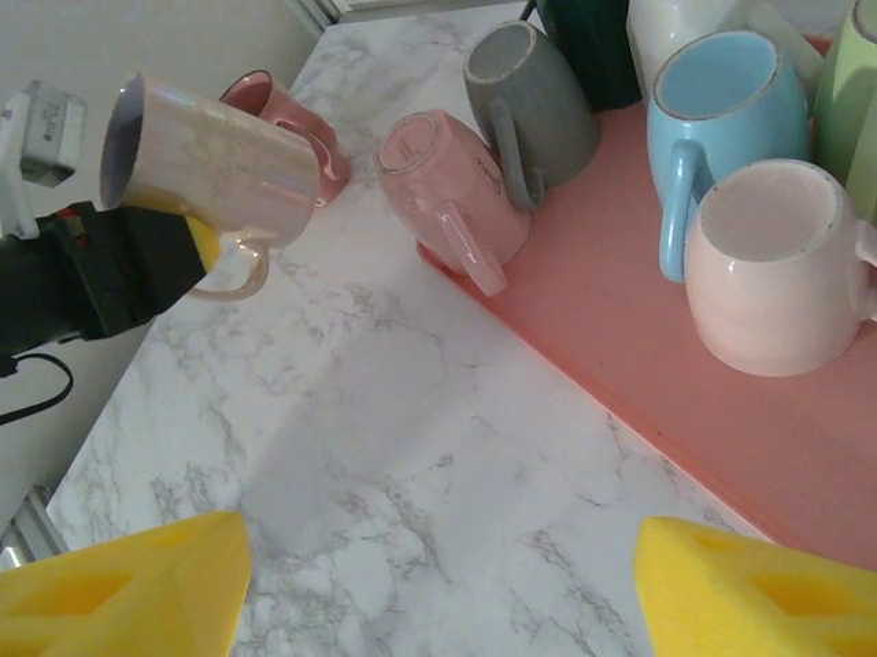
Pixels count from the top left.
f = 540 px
Prompt: If a robot wrongly reported which side of the pale pink mug @ (x=440, y=177) the cream mug @ (x=781, y=252) is on, what did it report, left or right?
Response: Left

Prompt: Would the cream mug @ (x=781, y=252) need a longer hook than the pale pink mug @ (x=440, y=177) to pull it in to the camera?
Response: No

Prompt: Which side of the grey mug @ (x=530, y=110) would I tap, right or left as seen in the image, to move it closer to the light blue mug @ (x=726, y=106)?
Response: Left

Prompt: With the camera turned upside down around its lens axis, which side of the cream mug @ (x=781, y=252) would the grey mug @ (x=530, y=110) be on, left or right?
Response: Right

